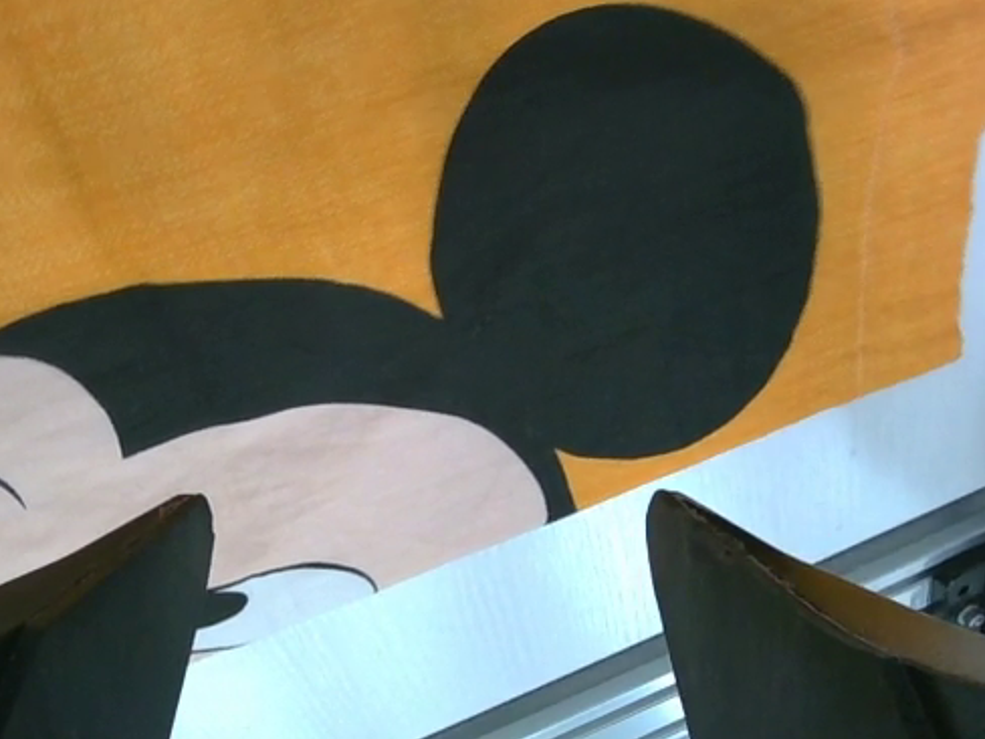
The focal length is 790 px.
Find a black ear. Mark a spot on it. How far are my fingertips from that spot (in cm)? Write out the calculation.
Where the fingertips would meet: at (427, 511), depth ≈ 14.9 cm
Black ear: at (628, 210), depth ≈ 24.8 cm
Forward = object depth - fingertip depth = 24.8 - 14.9 = 9.9 cm
Right of the fingertips ≈ 6.4 cm
Down from the fingertips ≈ -8.2 cm
Straight-line distance = √(forward² + right² + down²) = √(9.9² + 6.4² + (-8.2)²) = 14.4 cm
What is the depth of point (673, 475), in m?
0.315
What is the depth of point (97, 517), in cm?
25.1
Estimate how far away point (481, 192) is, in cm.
23.1
